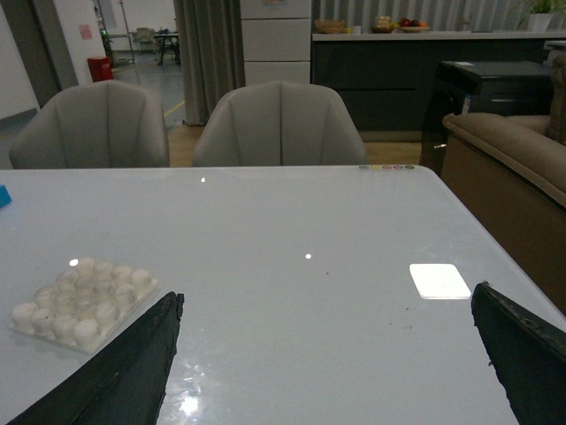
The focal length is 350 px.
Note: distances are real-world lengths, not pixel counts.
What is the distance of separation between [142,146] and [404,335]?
835 millimetres

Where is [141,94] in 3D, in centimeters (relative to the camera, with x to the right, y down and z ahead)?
(-39.7, -34.1, 97.5)

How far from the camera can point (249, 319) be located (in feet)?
1.464

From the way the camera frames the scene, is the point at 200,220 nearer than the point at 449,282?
No

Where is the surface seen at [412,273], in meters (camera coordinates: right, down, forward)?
(0.193, 0.084, 0.525)

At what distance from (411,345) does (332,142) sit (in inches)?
25.37

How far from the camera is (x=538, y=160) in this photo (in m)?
1.096

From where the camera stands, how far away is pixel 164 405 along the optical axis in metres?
0.345

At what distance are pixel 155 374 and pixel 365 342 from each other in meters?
0.370

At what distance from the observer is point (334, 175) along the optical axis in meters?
0.855

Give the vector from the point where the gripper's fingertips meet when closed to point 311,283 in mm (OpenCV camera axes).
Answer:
(33, 74, 407)

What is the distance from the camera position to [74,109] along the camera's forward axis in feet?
3.273

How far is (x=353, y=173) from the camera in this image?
33.74 inches

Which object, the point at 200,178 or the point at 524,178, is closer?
the point at 200,178

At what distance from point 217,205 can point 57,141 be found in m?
0.611

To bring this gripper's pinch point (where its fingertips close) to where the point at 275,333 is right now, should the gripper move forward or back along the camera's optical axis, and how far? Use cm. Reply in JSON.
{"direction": "forward", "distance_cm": 32.6}

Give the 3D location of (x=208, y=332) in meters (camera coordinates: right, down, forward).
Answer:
(-0.091, 0.140, 0.426)

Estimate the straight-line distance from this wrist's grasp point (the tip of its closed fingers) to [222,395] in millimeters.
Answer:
309

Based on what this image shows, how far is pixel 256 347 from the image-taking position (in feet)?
1.337

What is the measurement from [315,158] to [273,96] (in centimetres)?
20.8

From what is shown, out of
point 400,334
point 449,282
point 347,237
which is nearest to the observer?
point 400,334

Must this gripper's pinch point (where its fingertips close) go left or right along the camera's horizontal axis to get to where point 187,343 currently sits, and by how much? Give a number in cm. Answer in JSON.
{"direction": "left", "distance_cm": 12.0}

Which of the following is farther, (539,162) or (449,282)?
(539,162)

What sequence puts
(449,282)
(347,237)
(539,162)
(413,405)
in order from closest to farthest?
(413,405)
(449,282)
(347,237)
(539,162)

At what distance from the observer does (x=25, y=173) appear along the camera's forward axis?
91.5 centimetres

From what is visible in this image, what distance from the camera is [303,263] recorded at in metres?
0.550

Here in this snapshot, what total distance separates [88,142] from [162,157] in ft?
0.789
